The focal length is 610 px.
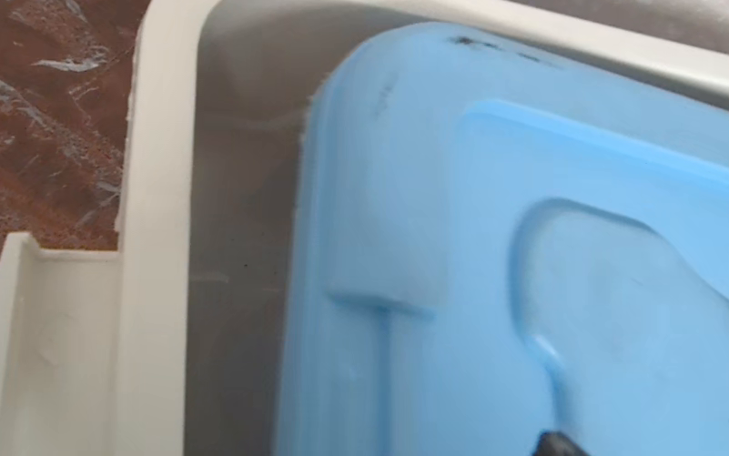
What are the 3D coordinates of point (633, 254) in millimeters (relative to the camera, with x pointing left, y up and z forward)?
(-59, -4, 161)

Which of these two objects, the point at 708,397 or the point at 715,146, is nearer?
the point at 708,397

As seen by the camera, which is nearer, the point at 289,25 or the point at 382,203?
the point at 382,203

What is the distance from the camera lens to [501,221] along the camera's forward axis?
145 millimetres

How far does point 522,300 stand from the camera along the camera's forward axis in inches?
5.59

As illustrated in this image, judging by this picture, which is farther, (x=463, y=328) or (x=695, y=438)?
(x=695, y=438)

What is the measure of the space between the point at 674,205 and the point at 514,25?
0.060 meters

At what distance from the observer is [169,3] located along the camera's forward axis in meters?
0.132

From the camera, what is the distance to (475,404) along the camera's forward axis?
0.130m

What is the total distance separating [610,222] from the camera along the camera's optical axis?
0.160 metres

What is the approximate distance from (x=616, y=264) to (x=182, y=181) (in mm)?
100

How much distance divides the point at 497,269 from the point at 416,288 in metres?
0.021

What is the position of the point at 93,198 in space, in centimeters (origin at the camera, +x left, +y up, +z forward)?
(13.1, 1.2, 27.7)

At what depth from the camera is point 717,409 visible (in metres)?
0.160

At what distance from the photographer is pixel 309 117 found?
14.1 cm

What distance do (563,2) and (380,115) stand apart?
26.9 cm

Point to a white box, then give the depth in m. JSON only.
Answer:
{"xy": [153, 163], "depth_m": 0.118}

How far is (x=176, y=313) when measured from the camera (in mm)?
113
